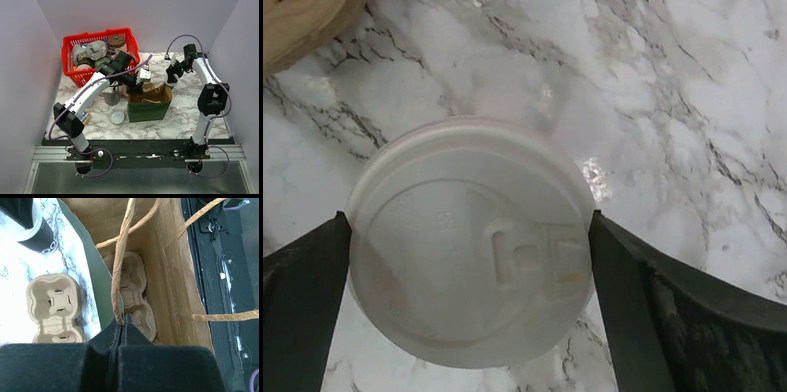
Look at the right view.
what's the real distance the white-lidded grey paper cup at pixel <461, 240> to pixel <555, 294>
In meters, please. About 0.035 meters, straight-line.
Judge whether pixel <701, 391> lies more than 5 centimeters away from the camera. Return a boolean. True
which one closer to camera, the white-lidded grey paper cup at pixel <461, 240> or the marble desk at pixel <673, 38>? The white-lidded grey paper cup is nearer.
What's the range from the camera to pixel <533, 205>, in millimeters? Pixel <533, 205> sits about 143 millimeters away.
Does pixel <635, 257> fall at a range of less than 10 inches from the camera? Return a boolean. True
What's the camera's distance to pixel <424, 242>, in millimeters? Pixel <424, 242> sits about 145 millimeters away.
